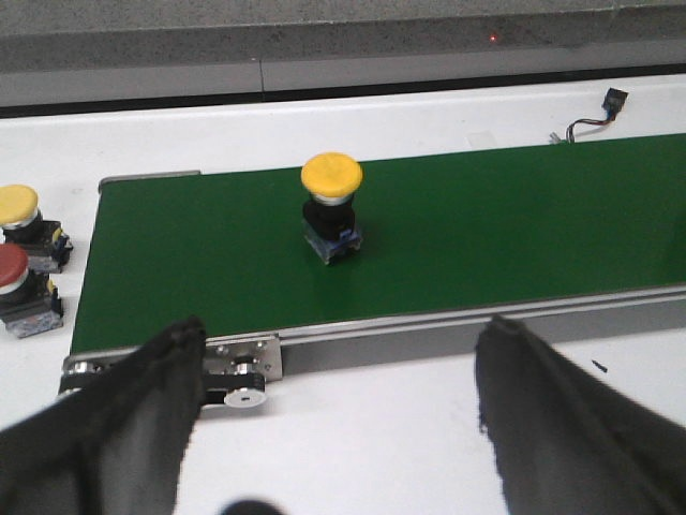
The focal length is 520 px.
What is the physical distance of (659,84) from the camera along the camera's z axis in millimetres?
632

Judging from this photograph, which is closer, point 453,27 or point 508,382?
point 508,382

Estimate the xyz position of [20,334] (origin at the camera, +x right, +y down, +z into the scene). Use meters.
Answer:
(-0.245, 0.076, 0.402)

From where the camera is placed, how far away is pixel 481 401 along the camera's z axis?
0.117 m

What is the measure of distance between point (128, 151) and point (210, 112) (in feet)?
0.320

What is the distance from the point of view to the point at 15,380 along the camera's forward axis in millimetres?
386

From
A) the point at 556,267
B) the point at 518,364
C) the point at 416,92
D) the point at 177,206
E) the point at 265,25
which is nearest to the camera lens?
the point at 518,364

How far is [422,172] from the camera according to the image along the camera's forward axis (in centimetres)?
42.9

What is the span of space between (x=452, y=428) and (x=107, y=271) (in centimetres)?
26.4

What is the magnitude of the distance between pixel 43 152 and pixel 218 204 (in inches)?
9.62

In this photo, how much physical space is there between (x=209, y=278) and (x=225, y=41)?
0.270 m

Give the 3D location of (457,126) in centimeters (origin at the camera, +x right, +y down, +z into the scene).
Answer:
(12.3, -11.7, 57.3)

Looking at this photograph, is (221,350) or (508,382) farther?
(221,350)

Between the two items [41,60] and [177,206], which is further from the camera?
[41,60]

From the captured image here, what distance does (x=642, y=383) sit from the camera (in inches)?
15.63

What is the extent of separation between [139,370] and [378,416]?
12.31 inches

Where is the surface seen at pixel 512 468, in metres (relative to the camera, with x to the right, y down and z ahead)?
(0.033, 0.045, 0.102)

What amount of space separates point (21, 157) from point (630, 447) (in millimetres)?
586

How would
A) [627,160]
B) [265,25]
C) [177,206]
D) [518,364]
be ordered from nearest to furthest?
[518,364] → [177,206] → [627,160] → [265,25]

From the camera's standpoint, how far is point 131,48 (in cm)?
51.4

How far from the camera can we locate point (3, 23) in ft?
1.637

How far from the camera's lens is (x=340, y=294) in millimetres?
356

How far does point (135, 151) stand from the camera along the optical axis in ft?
1.744
